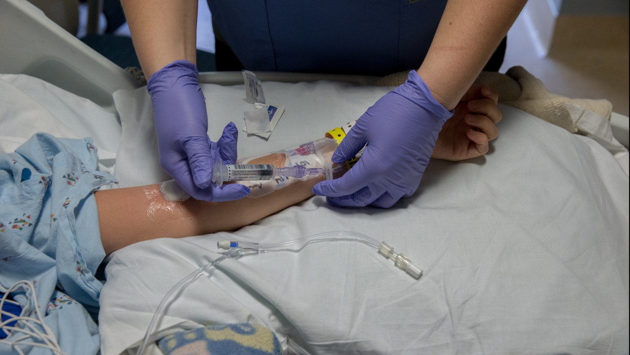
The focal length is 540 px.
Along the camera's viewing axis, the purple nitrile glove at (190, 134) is 0.651 meters out.
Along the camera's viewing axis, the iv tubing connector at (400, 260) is 0.617 meters out.
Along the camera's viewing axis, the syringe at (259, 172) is 0.656 meters out.
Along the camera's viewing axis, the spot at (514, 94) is 0.818 meters out.
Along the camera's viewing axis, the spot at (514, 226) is 0.660 meters out.
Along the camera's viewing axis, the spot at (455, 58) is 0.619 meters out.
